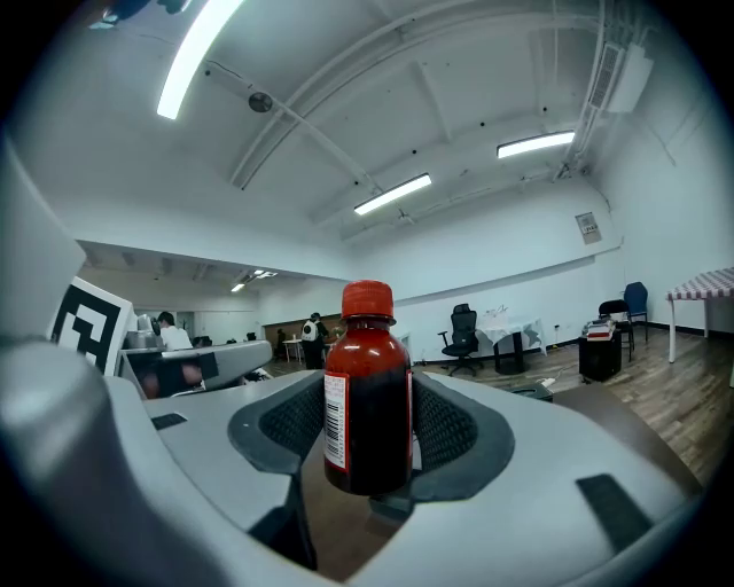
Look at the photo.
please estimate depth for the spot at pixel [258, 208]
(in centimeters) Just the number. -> 254.9
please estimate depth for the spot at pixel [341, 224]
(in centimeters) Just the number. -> 399.2
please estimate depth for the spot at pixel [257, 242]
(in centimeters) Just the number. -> 245.3
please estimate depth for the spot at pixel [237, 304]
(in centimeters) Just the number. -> 627.0
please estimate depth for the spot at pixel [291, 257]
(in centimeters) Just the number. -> 298.4
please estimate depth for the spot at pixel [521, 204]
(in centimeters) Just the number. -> 257.6
